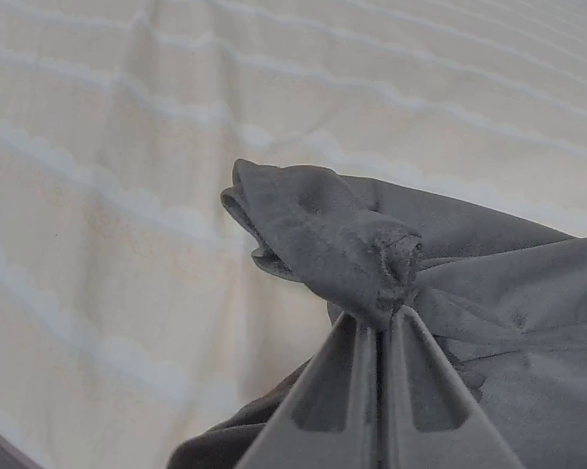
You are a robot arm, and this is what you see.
> Please tell me the depth of the spot at [144, 259] as seen from the camera. Give it in centimetres. Return JSON.
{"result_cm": 16.6}
> Which is closer to where the photo was taken from, the spot at [552, 231] or the spot at [348, 51]? Return JSON.
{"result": "spot at [552, 231]"}
> What's the distance between the spot at [244, 235] and the spot at [529, 49]? Give it in centimetres. Return JSON.
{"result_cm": 40.2}
